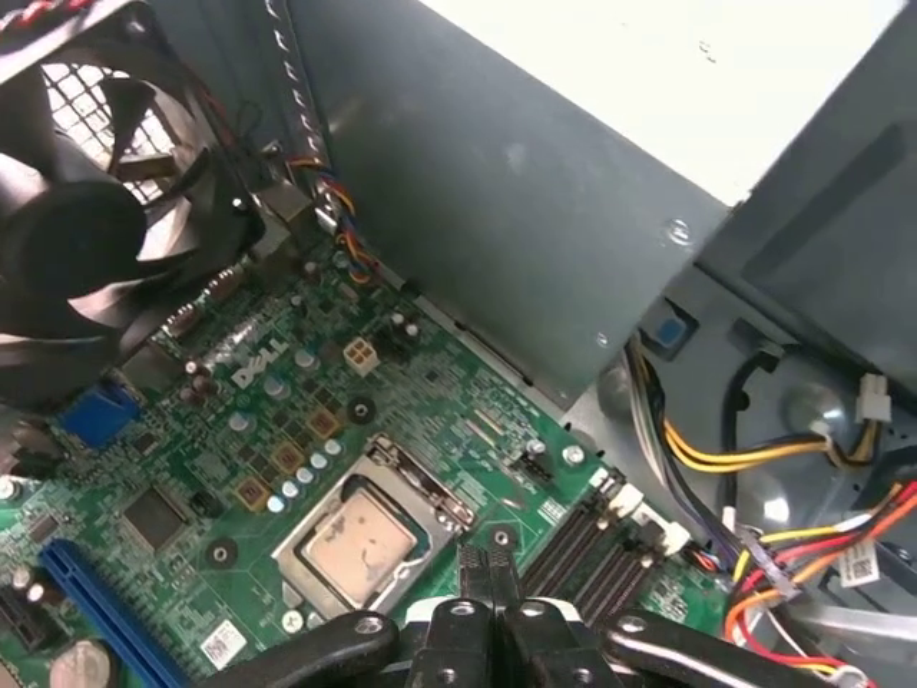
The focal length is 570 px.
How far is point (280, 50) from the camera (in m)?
0.178
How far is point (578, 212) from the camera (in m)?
0.135
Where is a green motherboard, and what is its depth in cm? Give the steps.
Pixel: (237, 455)
Edge pixels: (167, 650), (438, 326)
Apparent size = √((438 - 167)² + (650 - 326)²) = 422 px
Actual size ≈ 15.8 cm
Distance from the camera = focal length × actual size / apparent size = 570 × 15.8 / 422 = 21.3 cm
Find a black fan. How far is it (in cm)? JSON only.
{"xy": [52, 308], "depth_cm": 15.9}
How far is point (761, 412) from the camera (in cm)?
24.5
